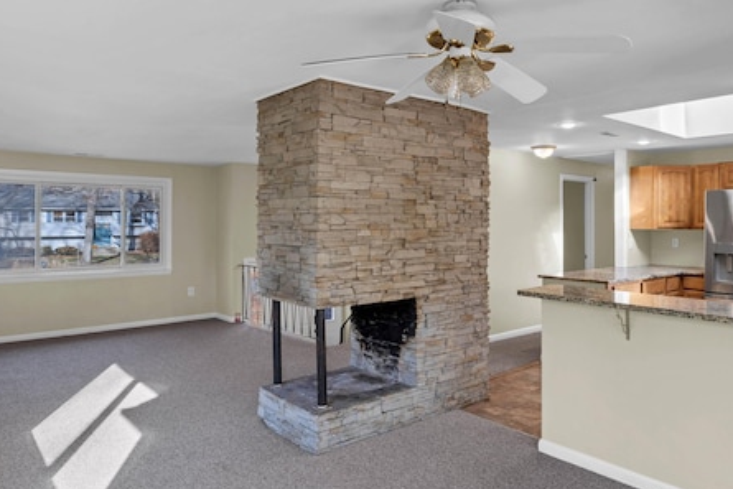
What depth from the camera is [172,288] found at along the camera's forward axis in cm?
773

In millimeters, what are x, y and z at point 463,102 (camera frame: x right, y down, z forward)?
(707, -1029, 3837)

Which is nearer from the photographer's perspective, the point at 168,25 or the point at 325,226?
the point at 168,25

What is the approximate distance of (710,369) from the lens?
2.56 metres

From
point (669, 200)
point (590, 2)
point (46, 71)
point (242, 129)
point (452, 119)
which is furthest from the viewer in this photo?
point (669, 200)

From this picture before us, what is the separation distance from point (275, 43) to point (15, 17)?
3.49ft

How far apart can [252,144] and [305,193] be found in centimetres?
264

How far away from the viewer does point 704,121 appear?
500 cm

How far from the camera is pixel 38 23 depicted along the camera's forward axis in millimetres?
2379

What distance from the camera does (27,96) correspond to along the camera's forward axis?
3.71 m

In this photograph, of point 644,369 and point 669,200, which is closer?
point 644,369

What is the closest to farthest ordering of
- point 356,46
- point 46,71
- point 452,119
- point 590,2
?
point 590,2, point 356,46, point 46,71, point 452,119

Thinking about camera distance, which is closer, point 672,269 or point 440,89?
point 440,89

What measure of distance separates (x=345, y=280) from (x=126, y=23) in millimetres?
1818

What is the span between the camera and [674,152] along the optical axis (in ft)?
20.1

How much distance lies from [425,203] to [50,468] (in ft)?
9.14

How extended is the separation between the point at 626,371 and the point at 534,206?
3.85 metres

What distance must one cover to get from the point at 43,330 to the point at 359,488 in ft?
17.9

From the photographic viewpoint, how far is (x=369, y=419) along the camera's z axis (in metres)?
3.59

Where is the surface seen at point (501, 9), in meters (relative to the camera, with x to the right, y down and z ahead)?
(0.55, -0.95, 2.11)

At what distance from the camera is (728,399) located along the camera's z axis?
2.49 metres

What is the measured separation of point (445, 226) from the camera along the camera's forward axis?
3958mm

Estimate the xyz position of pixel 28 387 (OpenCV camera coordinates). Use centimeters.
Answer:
(-287, 121, 487)
